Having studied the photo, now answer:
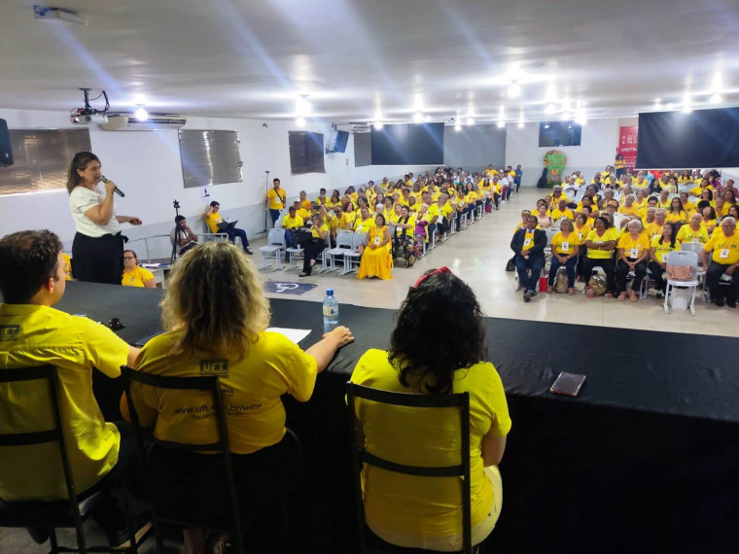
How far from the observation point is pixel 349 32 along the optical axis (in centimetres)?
277

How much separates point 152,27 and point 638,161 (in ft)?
22.9

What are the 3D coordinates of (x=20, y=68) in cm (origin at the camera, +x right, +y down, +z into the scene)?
(-256, -153, 369)

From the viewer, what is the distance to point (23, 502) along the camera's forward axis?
5.65 feet

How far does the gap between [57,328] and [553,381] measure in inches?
70.4

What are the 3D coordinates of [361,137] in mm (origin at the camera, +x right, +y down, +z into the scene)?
(-290, -4896, 17641)

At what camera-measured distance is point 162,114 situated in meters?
9.02

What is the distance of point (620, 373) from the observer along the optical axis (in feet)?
6.64

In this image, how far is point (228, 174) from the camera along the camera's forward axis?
447 inches

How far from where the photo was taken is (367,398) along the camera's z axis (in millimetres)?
1431

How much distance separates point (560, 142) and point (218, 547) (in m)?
22.4

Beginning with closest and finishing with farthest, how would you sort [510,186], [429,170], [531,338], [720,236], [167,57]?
[531,338] → [167,57] → [720,236] → [510,186] → [429,170]

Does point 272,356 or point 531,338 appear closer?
point 272,356

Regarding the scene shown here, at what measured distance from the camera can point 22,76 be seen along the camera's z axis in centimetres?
406

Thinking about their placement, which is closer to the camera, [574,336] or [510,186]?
[574,336]

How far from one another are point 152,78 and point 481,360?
4204 millimetres

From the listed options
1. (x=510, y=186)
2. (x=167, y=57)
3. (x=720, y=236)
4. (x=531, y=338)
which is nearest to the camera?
(x=531, y=338)

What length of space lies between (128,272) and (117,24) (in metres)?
3.38

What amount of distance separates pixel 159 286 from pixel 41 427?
6.27 metres

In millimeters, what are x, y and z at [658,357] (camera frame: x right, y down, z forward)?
(1243, 345, 2160)

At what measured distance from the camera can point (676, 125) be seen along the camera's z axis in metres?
7.07

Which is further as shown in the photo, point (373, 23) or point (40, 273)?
point (373, 23)

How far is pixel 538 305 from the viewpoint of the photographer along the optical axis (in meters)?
6.66
